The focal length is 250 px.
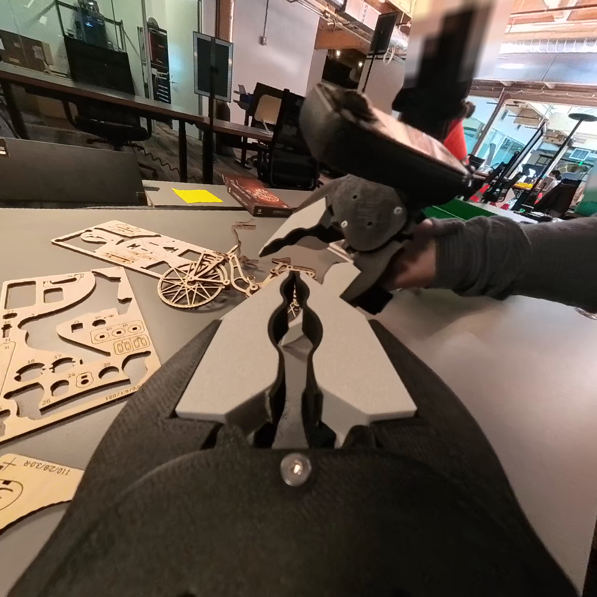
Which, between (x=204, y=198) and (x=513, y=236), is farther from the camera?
(x=204, y=198)

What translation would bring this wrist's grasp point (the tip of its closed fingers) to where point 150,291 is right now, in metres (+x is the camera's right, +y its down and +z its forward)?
(-0.154, 0.008, 0.108)

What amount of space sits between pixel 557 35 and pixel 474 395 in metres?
6.763

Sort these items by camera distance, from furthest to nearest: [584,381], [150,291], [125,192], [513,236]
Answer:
[125,192], [584,381], [150,291], [513,236]

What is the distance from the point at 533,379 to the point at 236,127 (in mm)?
2525

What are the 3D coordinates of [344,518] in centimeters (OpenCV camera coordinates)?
(0.8, 3.8, 4.4)

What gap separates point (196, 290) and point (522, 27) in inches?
275.13

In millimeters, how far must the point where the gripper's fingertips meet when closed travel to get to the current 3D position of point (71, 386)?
167

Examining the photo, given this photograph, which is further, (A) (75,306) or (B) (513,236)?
(A) (75,306)

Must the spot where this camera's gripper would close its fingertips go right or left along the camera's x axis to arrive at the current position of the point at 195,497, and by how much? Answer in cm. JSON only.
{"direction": "left", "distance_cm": 1.9}

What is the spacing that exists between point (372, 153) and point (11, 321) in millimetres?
282

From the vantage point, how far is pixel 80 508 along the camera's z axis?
0.157 feet

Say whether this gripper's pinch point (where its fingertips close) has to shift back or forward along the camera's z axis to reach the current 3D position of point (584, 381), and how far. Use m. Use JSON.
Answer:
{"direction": "forward", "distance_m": 0.144}

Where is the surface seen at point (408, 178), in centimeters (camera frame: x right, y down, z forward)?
(6.5, -7.1, 14.9)

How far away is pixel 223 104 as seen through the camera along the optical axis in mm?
4210

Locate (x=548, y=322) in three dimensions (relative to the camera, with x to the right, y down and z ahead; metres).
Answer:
(0.404, 0.039, 0.405)

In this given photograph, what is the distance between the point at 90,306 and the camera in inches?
8.94

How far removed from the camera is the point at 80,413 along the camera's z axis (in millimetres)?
155

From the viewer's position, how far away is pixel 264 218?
512 mm

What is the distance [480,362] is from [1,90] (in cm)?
275.6

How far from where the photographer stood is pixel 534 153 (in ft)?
15.824

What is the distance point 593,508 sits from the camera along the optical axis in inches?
7.00

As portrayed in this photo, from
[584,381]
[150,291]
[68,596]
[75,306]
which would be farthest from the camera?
[584,381]

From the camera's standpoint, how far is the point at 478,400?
23.8cm

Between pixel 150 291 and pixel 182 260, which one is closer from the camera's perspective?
pixel 150 291

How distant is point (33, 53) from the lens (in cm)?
374.9

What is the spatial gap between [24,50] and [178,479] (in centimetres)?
655.9
